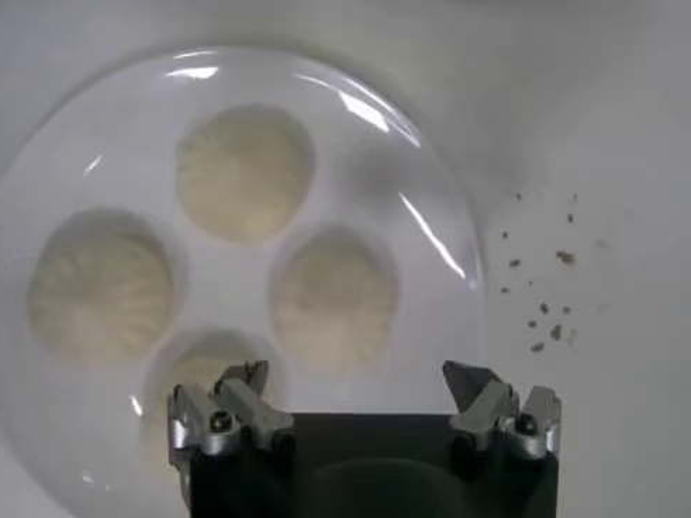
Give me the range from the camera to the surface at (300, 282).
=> 31.7 centimeters
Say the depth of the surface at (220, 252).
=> 30.9 centimeters
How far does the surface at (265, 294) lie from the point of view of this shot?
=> 31.3 centimeters
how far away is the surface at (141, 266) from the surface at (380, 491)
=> 20.3 centimeters
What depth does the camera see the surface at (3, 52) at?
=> 29.8 centimeters
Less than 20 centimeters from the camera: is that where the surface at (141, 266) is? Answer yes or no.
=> No
